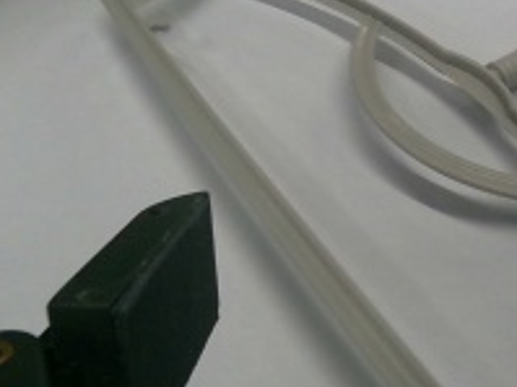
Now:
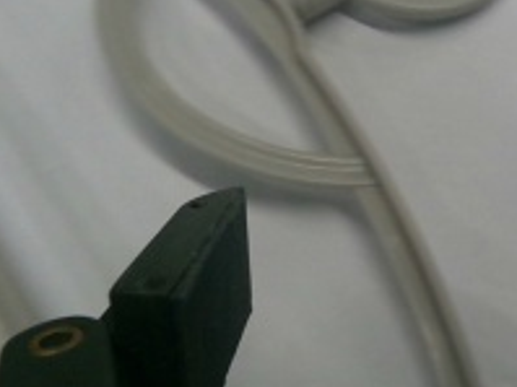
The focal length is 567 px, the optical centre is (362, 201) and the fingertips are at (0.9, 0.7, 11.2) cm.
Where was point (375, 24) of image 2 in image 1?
out of view
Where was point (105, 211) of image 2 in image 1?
[359, 228]
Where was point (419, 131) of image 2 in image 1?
out of view
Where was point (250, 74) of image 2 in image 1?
[468, 127]
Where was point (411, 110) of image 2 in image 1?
out of view
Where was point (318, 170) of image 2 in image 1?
out of view
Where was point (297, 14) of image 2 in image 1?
[504, 83]
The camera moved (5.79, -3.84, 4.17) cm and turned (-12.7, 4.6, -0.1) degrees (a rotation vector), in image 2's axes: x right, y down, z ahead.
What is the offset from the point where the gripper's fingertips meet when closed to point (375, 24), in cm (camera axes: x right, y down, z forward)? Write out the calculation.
Same point in image 1: out of view, so can't triangulate
Depth ≈ 18.2 cm
Right of the camera = (x − centre x) × depth ÷ focal length = (375 − 362) × 18.2 ÷ 567 = 0.4 cm
Down from the camera = (y − centre y) × depth ÷ focal length = (24 − 201) × 18.2 ÷ 567 = -5.7 cm
From the fingertips = (right, down, depth) − fingertips = (0.4, -5.7, 18.2) − (0.9, 0.7, 11.2) = (-0.5, -6.4, 7.0) cm
If I closed now, would that point be between the fingertips? no
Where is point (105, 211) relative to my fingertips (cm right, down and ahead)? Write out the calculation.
Same point in image 1: (359, 228)
Lens distortion: small
Corrected for the turn = (359, 228) rotated by (12.7, -4.6, 0.1) degrees = (313, 101)
Parallax in x = 313 − 105 = 208 px
Pixels from centre = 313 − 362 = -49 px
Depth = (focal length × move right − pixels from centre × move ahead) ÷ parallax = (567 × 5.79 − (-49) × 4.17) ÷ 208 = (3282.93 − (-204.33)) ÷ 208 = 3487.26 ÷ 208 = 16.8 cm
Right of the camera = (x − centre x) × depth ÷ focal length = (105 − 362) × 16.8 ÷ 567 = -7.6 cm
Down from the camera = (y − centre y) × depth ÷ focal length = (211 − 201) × 16.8 ÷ 567 = 0.3 cm
From the fingertips = (right, down, depth) − fingertips = (-7.6, 0.3, 16.8) − (0.9, 0.7, 11.2) = (-8.5, -0.4, 5.6) cm
If I closed now, would that point be between the fingertips? no
